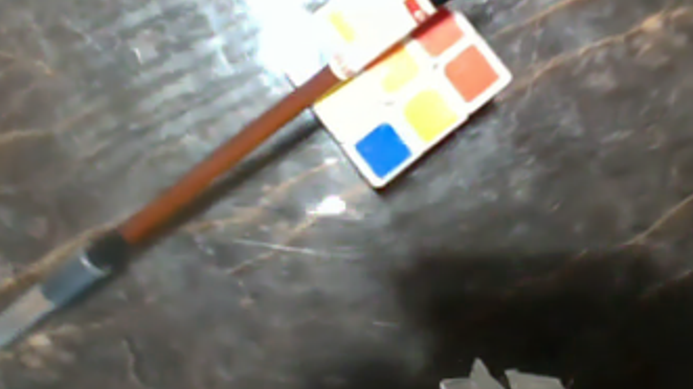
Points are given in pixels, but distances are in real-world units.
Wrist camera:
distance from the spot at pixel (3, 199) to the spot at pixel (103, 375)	76 millimeters
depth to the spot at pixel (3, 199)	355 millimeters
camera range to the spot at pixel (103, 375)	358 millimeters
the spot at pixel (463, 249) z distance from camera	355 millimeters
